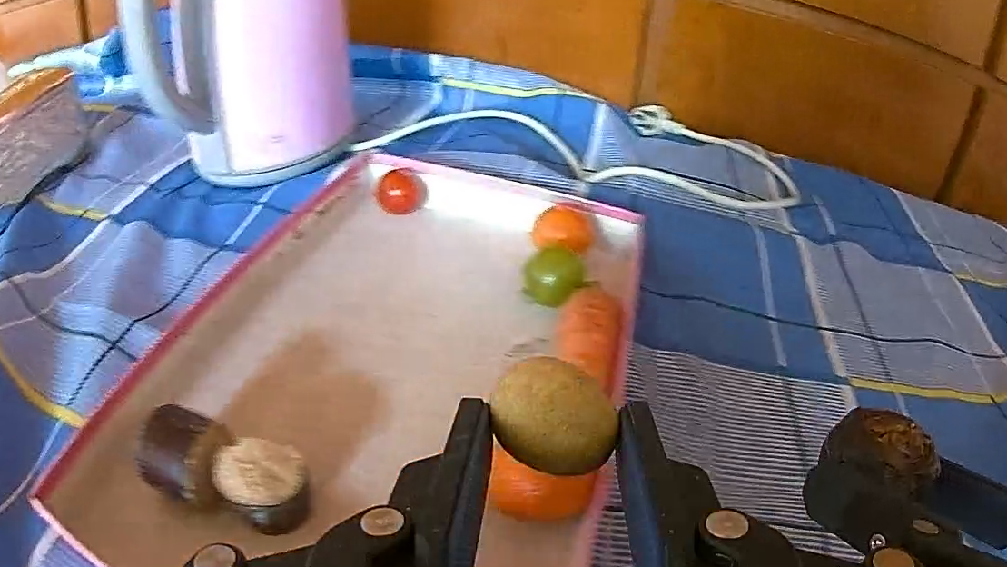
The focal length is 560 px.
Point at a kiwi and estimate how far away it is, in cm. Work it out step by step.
Pixel: (553, 416)
Edges: (497, 383), (611, 452)
Apparent span = sqrt((611 - 497)^2 + (452 - 383)^2) = 133 px
Real span: about 2.8 cm
Distance from the camera = focal length * real span / apparent span = 560 * 2.8 / 133 = 11.8 cm
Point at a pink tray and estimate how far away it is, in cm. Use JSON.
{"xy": [346, 339], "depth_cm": 25.7}
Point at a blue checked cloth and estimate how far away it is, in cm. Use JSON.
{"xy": [921, 306], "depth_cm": 36.1}
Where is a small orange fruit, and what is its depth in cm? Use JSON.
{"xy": [528, 494], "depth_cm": 17.6}
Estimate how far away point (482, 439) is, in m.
0.10
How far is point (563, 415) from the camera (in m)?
0.11
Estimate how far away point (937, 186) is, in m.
0.54
